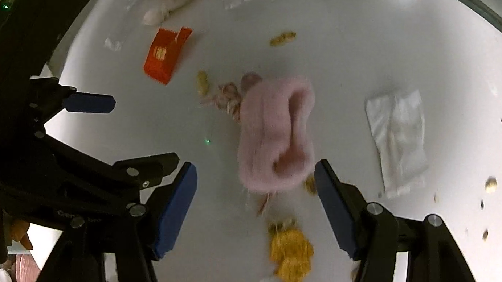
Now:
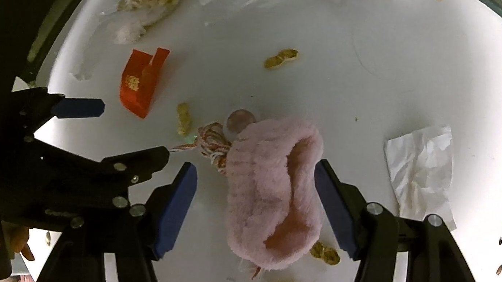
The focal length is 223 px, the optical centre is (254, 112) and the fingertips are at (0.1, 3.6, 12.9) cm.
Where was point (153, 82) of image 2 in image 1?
[176, 55]
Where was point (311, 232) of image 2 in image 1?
[308, 160]
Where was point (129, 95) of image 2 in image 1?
[155, 64]
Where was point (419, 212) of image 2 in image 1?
[396, 160]
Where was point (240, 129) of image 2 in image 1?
[250, 86]
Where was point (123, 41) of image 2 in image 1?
[149, 22]
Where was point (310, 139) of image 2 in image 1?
[305, 90]
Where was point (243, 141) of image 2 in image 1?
[254, 92]
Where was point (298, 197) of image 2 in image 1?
[296, 133]
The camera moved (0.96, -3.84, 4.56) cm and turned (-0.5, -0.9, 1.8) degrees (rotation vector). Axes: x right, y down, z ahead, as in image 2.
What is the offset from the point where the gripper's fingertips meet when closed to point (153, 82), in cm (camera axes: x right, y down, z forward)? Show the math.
In image 1: (176, 55)
Lens distortion: too large to triangulate
Depth by eye ≈ 20.1 cm
Right of the camera ≈ -10.0 cm
Down from the camera ≈ -2.9 cm
Offset = (right, down, depth) - fingertips = (-10.0, -2.9, 20.1) - (0.1, 3.6, 12.9) = (-10.1, -6.5, 7.2) cm
Would the fingertips close on that exact spot? no
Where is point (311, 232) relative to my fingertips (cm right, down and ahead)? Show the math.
In image 1: (308, 160)
Lens distortion: too large to triangulate
Depth by eye ≈ 11.6 cm
Right of the camera ≈ 3.4 cm
Down from the camera ≈ 7.2 cm
Offset = (right, down, depth) - fingertips = (3.4, 7.2, 11.6) - (0.1, 3.6, 12.9) = (3.3, 3.6, -1.3) cm
Would the fingertips close on that exact spot? no
